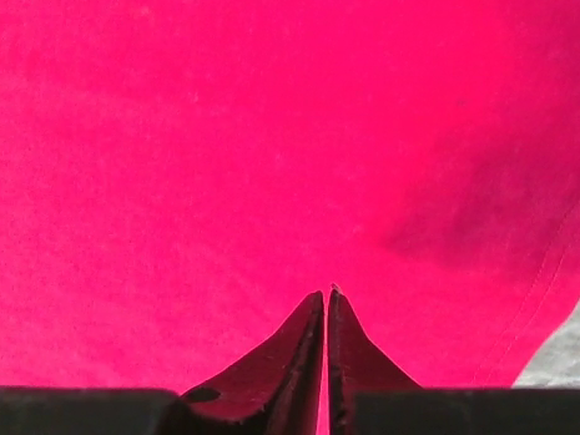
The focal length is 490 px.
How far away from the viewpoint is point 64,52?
5.58 inches

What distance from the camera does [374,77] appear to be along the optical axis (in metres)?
0.137

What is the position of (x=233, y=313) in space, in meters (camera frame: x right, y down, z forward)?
(-0.022, 0.039, 0.202)

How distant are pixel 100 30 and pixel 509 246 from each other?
14.4 centimetres

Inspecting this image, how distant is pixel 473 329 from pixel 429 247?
0.051 metres

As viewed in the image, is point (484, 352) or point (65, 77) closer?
point (65, 77)

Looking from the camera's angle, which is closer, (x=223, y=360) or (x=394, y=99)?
(x=394, y=99)

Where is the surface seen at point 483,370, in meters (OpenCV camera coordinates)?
(0.088, 0.070, 0.213)

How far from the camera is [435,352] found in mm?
207

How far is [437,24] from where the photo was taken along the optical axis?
126mm

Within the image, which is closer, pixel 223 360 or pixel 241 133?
pixel 241 133

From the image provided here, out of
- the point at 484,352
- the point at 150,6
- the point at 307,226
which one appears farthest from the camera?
the point at 484,352

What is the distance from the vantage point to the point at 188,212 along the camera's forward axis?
0.172 m

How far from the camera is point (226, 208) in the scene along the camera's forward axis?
170mm

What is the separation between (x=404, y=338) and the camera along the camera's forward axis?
0.666ft

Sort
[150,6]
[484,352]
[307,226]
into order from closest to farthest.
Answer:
[150,6]
[307,226]
[484,352]

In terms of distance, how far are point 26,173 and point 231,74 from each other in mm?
78

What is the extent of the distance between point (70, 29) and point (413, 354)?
0.565ft

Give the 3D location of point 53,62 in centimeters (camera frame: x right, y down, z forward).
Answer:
(-6.5, -4.2, 14.4)

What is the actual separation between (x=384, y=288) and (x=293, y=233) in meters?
0.043

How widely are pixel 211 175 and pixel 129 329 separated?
9.1 cm

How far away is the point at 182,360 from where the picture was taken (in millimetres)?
225

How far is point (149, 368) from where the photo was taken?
0.757ft
